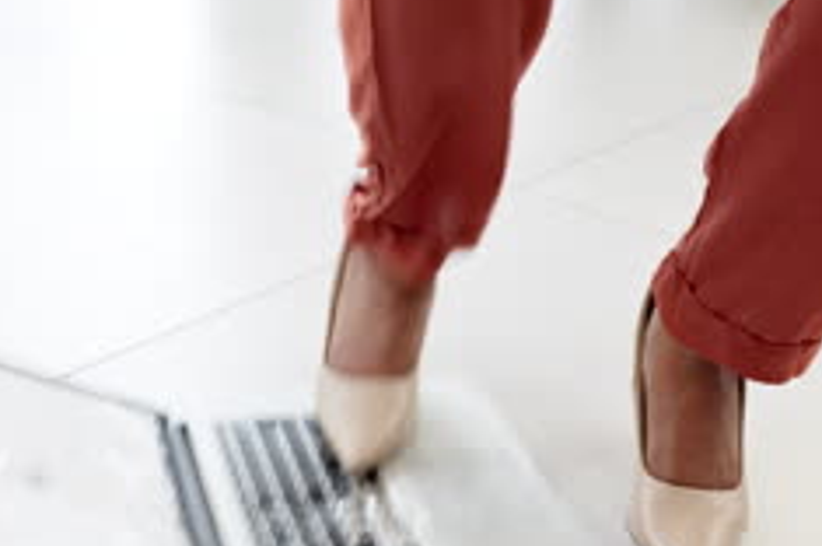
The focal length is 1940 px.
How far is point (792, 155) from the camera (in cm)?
96.3
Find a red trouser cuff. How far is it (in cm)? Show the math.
Location: (725, 334)
Opposite edges: (652, 288), (799, 376)
Size in pixels = sqrt((799 - 652)^2 + (376 - 288)^2) = 171 px
True size ≈ 8.9 cm
Depth = focal length * true size / size in pixels = 1940 * 8.9 / 171 = 101.0 cm
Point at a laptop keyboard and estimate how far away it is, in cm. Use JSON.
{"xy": [320, 523], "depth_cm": 104.7}
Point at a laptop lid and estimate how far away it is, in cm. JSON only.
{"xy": [19, 488], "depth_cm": 98.1}
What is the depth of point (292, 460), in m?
1.09
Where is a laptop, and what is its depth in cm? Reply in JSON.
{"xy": [215, 519], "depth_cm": 103.2}
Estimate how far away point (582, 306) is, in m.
1.35
